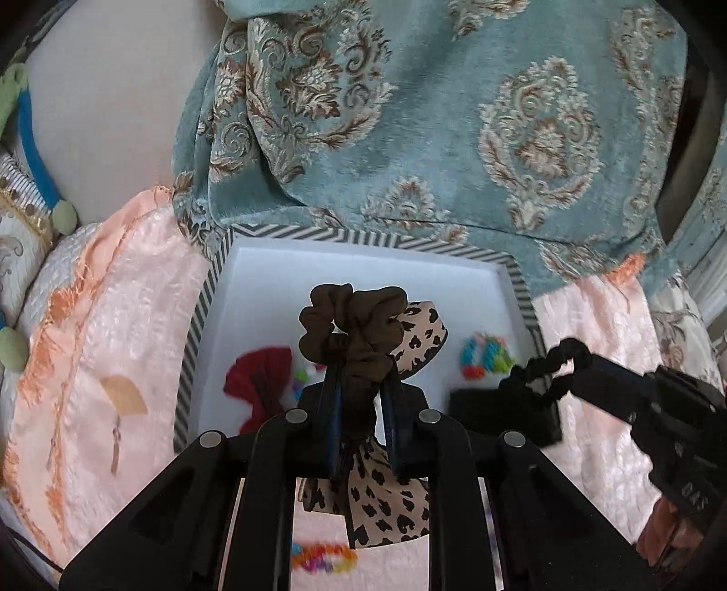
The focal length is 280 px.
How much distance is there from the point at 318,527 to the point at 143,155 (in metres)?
0.517

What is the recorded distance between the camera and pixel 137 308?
0.237 metres

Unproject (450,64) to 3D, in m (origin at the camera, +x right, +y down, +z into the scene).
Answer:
(0.101, -0.260, 0.219)

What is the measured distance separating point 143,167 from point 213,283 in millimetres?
294

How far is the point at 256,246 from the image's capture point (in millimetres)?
286

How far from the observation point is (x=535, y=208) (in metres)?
0.321

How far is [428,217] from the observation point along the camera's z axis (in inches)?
12.70

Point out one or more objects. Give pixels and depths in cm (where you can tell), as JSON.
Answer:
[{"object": "orange bead bracelet", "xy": [323, 557]}, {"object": "red bow", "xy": [259, 382], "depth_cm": 20.1}, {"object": "leopard-print bow", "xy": [359, 332], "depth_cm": 11.6}, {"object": "white striped-rim tray", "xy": [273, 282], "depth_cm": 27.2}]

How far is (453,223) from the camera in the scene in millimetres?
329

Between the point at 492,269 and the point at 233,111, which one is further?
the point at 492,269

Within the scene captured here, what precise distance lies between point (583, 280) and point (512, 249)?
0.460 ft

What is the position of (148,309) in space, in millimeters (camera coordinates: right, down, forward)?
(-229, 13, 241)

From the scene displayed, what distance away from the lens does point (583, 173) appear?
0.919 feet

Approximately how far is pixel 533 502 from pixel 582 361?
92 mm

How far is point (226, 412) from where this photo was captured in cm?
19.8

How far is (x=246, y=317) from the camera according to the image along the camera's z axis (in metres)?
0.249

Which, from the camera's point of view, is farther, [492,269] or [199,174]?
[492,269]
